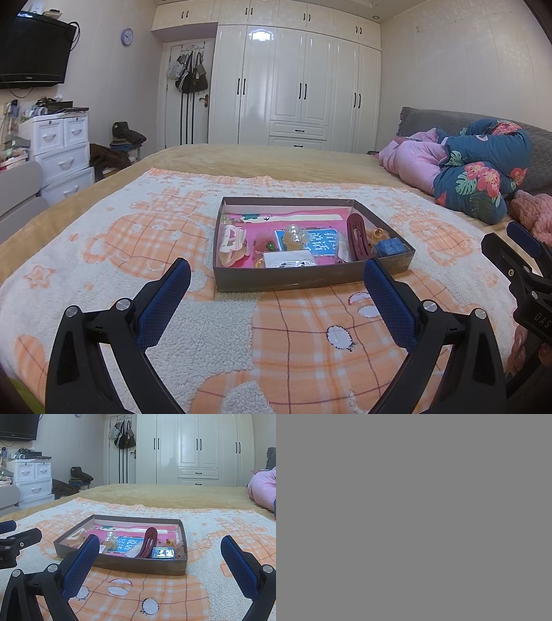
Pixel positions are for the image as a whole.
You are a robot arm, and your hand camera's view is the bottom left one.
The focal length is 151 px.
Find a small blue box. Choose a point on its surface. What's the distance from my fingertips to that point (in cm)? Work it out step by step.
Where the fingertips would meet: at (161, 536), depth: about 12.9 cm
Small blue box: at (162, 551), depth: about 27.3 cm
Forward = object depth - fingertip depth = 27.3 - 12.9 = 14.4 cm
Right of the fingertips: about 0.4 cm
Down from the fingertips: about 7.2 cm
Total distance = sqrt(forward^2 + right^2 + down^2) = sqrt(14.4^2 + 0.4^2 + 7.2^2) = 16.1 cm
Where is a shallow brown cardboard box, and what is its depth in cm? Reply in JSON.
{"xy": [136, 565], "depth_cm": 26.0}
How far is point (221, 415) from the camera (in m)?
2.474
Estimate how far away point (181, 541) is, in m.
0.338
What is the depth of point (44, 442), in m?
1.560
